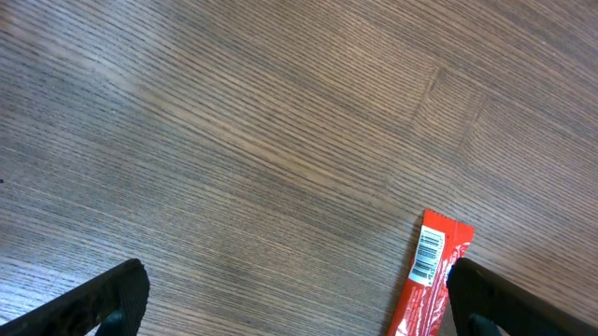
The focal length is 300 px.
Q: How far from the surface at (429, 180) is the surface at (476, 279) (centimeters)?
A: Around 10.8cm.
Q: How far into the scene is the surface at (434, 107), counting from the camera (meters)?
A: Around 0.180m.
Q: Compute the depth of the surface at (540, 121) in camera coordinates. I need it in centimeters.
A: It's roughly 19.3cm from the lens.
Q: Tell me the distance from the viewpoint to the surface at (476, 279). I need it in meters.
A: Somewhere near 0.081m.
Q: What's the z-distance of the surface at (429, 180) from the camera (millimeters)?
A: Estimated at 182mm.
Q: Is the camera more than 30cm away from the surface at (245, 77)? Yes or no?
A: no
